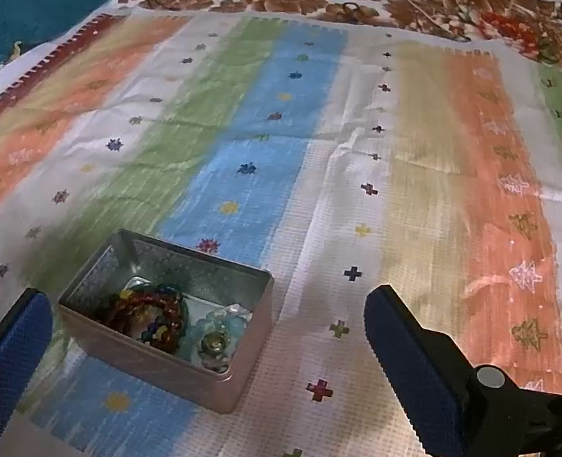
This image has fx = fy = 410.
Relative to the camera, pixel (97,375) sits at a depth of 29.4 cm.
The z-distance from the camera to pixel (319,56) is 65.3 cm.
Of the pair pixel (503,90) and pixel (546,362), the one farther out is pixel (503,90).
